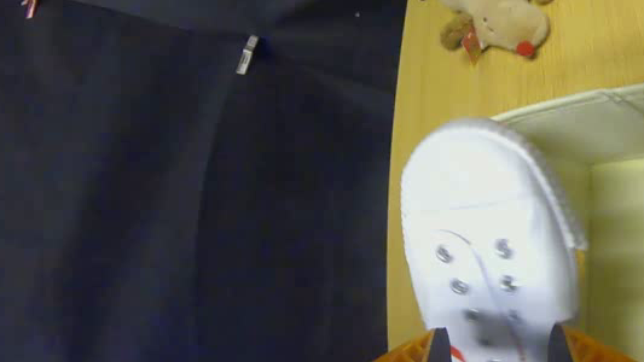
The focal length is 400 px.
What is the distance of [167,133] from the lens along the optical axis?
91.7cm

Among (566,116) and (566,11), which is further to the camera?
(566,11)

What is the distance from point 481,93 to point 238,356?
822 millimetres

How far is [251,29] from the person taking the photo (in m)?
0.999

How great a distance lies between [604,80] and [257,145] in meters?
0.786

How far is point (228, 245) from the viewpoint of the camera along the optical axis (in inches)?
35.63

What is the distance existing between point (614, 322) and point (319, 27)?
1.003 meters

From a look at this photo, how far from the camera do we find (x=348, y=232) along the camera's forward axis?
3.169 ft

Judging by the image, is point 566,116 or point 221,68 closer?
point 566,116

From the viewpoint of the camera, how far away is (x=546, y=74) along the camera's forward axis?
0.374 metres

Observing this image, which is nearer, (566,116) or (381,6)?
(566,116)

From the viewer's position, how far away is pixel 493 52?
457 mm

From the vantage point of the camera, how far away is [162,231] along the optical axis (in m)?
0.870

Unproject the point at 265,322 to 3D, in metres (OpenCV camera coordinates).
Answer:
(-0.162, 0.367, 0.883)

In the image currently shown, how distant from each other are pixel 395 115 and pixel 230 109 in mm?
473

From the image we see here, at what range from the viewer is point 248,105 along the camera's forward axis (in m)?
0.971

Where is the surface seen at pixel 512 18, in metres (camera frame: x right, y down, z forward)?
(0.193, -0.211, 0.367)

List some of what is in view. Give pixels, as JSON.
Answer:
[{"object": "white canvas sneaker", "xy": [494, 233]}]
